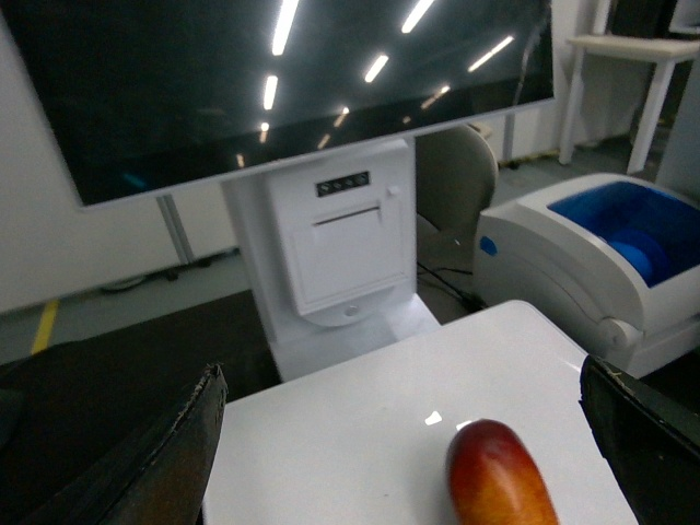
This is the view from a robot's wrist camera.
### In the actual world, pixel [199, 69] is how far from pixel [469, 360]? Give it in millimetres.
331 mm

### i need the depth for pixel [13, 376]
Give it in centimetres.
55.7 cm

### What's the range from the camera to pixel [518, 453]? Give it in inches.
11.1 in

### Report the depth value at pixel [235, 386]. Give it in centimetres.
49.2 cm

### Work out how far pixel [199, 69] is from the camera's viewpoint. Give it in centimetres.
26.5 cm

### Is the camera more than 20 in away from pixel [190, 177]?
no

